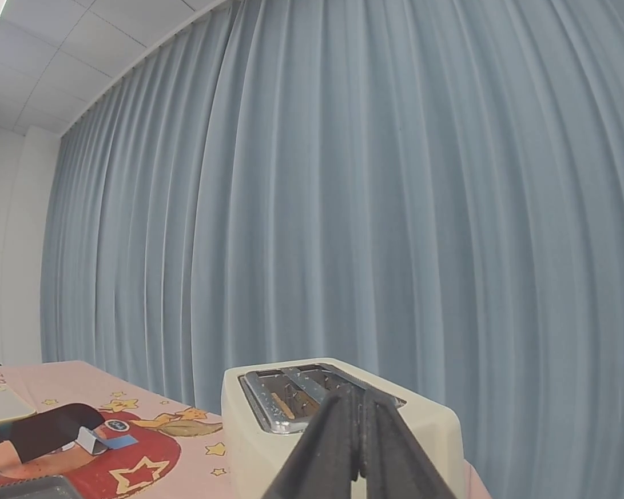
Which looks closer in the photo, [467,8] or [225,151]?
[467,8]

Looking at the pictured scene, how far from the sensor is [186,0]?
1.712m

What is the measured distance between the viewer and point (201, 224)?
1332 millimetres

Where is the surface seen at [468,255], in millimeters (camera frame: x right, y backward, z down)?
(483, -842, 22)

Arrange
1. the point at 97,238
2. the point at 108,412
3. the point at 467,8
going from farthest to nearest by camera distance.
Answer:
the point at 97,238 > the point at 467,8 > the point at 108,412

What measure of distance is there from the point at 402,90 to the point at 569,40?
0.674m

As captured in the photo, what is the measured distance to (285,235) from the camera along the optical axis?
1.131 meters

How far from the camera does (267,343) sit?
3.713ft

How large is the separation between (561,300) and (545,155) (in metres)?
0.456

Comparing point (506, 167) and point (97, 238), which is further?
point (97, 238)

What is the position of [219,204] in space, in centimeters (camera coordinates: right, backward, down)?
(-42.6, -134.4, -20.0)

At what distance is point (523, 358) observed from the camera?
70.4 centimetres

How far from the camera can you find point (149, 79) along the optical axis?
6.620 feet

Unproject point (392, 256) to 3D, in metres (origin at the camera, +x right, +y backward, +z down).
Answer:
(0.260, -0.940, 0.024)

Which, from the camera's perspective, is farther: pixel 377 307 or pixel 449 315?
pixel 377 307

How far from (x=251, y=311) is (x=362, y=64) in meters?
1.109

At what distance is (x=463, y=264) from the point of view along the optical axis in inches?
33.01

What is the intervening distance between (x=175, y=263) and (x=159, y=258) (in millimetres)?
155

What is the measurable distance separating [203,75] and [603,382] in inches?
91.85

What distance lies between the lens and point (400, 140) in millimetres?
1004

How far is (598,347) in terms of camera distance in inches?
23.00

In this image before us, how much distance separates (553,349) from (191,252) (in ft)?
4.796

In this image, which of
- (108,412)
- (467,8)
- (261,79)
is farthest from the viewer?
(261,79)
